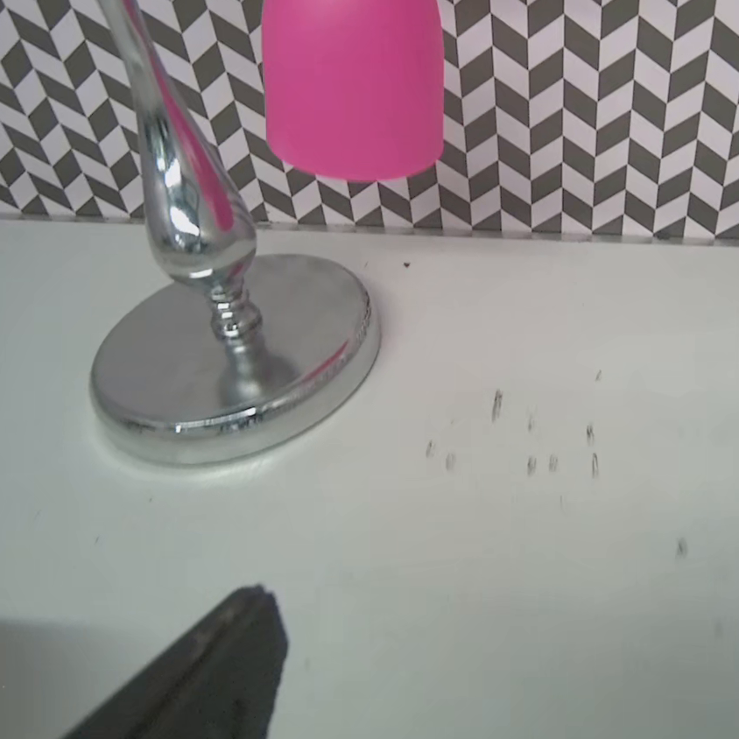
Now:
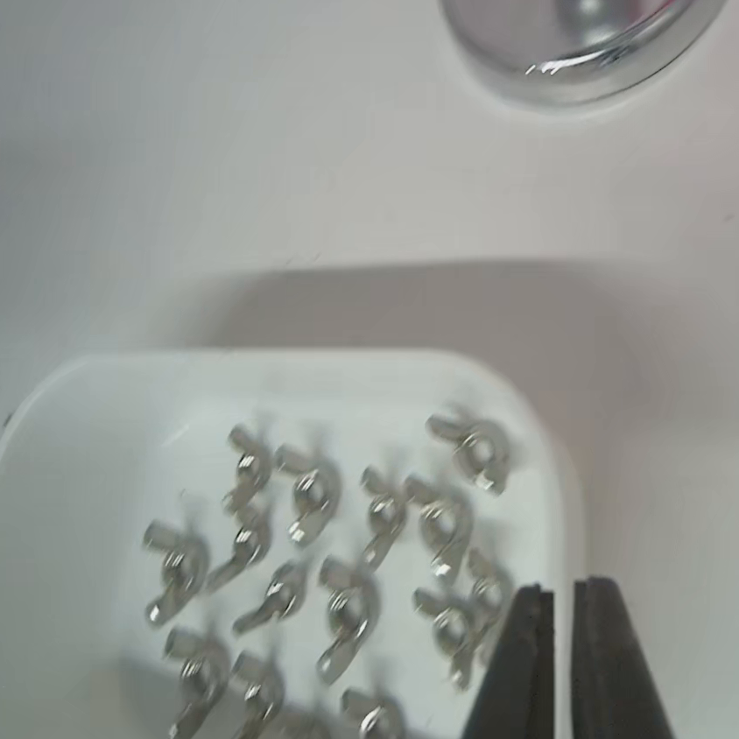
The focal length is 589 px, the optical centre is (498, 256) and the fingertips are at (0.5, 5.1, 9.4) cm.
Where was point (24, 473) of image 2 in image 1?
out of view
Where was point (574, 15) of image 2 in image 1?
[231, 393]
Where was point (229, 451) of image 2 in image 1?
out of view
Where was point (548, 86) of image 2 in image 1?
[161, 446]
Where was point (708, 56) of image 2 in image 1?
[313, 442]
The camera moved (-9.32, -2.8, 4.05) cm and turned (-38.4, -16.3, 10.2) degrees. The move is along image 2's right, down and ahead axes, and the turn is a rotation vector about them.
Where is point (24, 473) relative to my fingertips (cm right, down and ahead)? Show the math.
Same point in image 1: out of view, so can't triangulate
Estimated depth ≈ 25.5 cm
Right of the camera ≈ -20.6 cm
Down from the camera ≈ 8.8 cm
From the fingertips = (right, down, depth) - fingertips = (-20.6, 8.8, 25.5) - (0.5, 5.1, 9.4) = (-21.1, 3.7, 16.1) cm
Between the fingers? no
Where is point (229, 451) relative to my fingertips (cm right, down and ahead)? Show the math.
Same point in image 1: out of view, so can't triangulate
Estimated depth ≈ 26.6 cm
Right of the camera ≈ -12.2 cm
Down from the camera ≈ 8.2 cm
From the fingertips = (right, down, depth) - fingertips = (-12.2, 8.2, 26.6) - (0.5, 5.1, 9.4) = (-12.7, 3.1, 17.2) cm
Between the fingers? no
